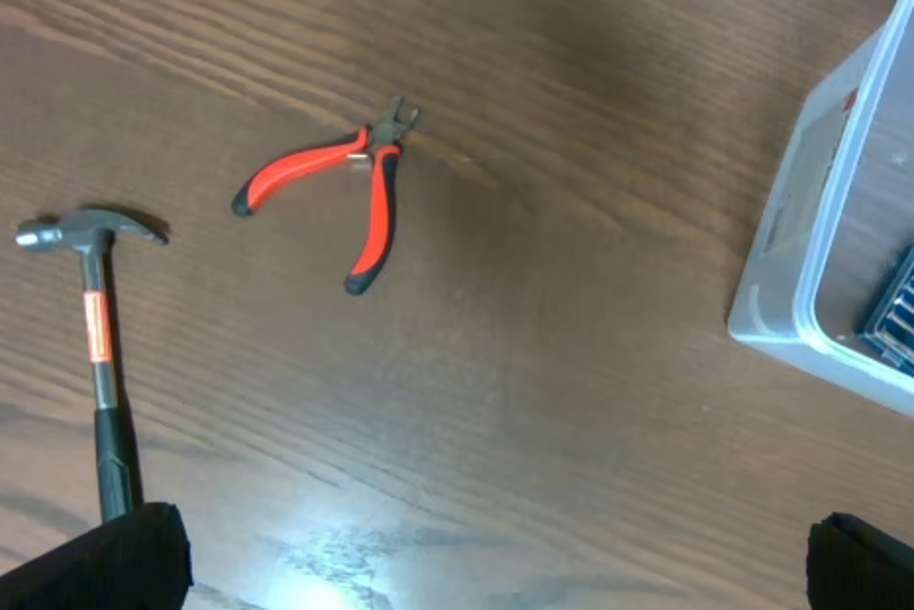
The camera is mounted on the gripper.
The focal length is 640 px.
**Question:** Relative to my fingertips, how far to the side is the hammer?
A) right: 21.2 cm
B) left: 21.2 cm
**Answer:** B

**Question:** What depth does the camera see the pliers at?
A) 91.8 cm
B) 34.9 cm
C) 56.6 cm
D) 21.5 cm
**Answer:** B

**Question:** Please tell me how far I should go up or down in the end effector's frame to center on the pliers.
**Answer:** Up: 0.5 cm

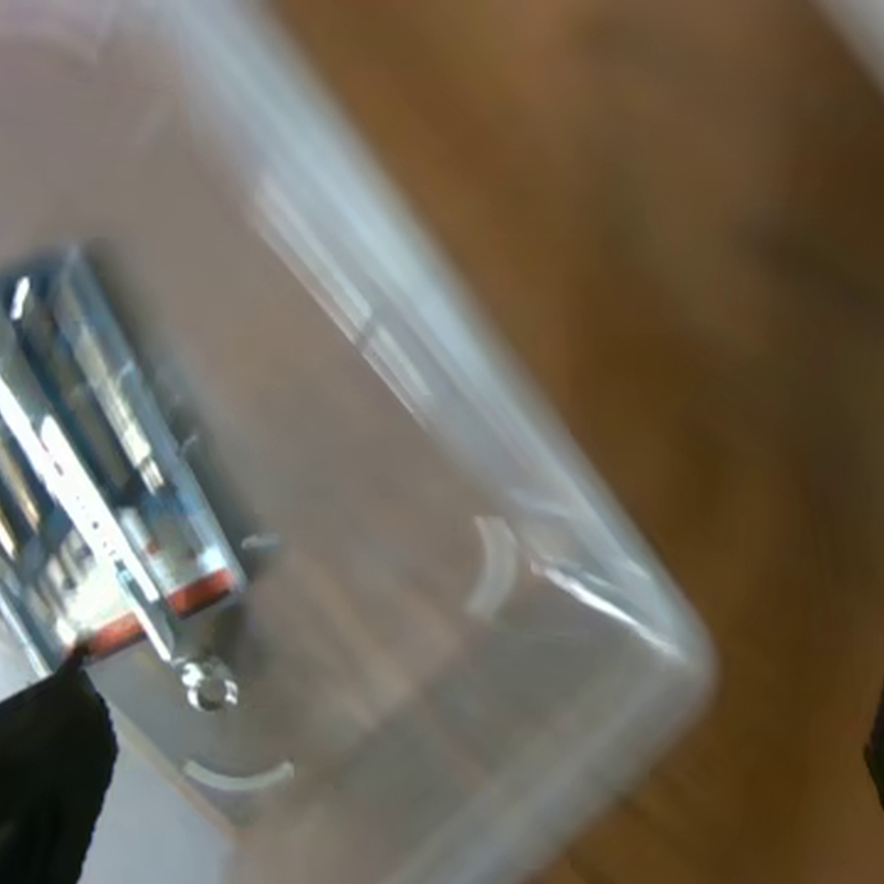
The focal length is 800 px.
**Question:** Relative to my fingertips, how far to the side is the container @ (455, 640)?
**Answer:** Left: 1.2 cm

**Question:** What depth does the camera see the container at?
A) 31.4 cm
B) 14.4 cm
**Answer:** A

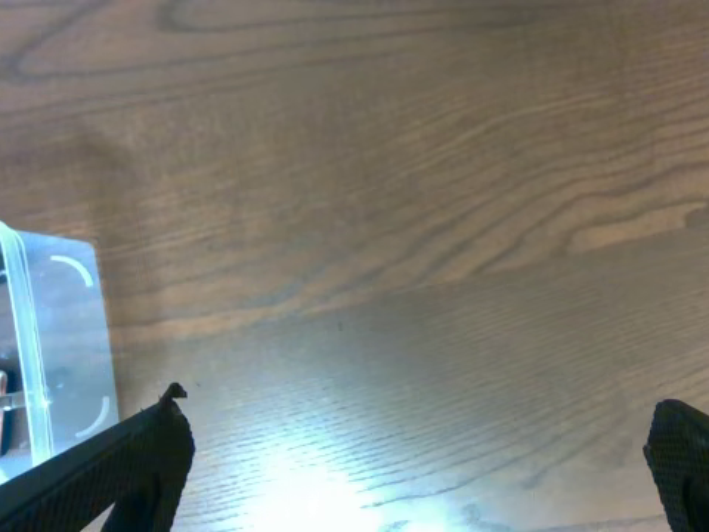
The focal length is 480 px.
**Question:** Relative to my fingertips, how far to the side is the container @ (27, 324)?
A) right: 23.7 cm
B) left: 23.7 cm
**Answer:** B

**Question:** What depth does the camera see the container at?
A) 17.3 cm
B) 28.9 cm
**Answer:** B

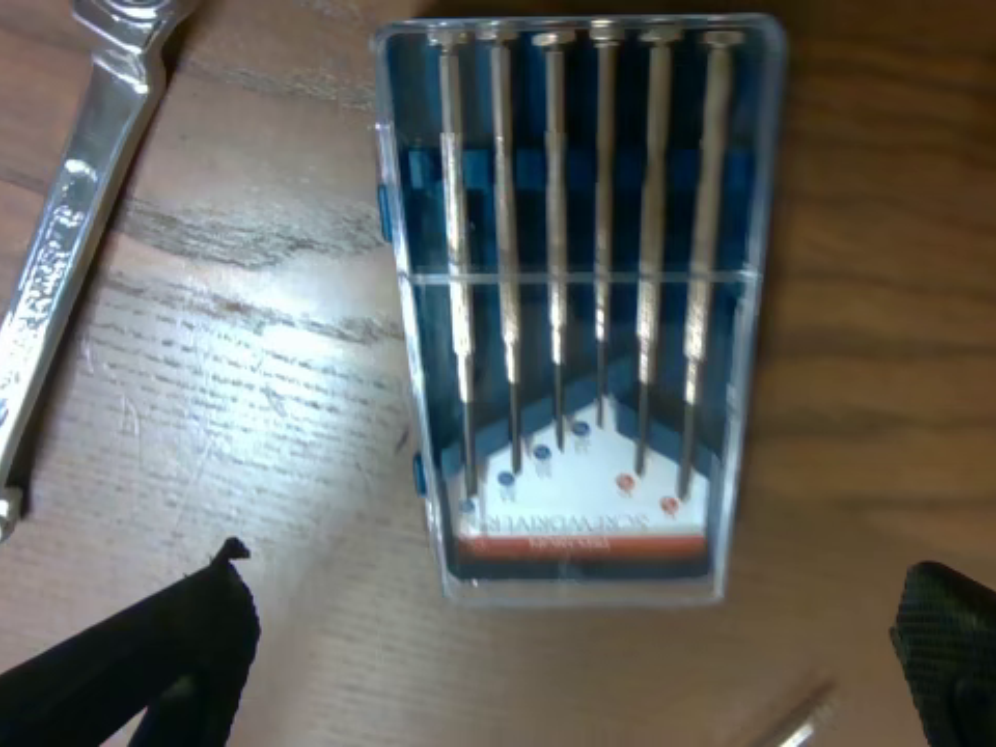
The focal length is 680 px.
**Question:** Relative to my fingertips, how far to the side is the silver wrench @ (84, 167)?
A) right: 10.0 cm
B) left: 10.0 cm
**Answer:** B

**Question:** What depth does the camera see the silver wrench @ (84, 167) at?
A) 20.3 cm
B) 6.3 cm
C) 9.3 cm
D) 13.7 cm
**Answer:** D

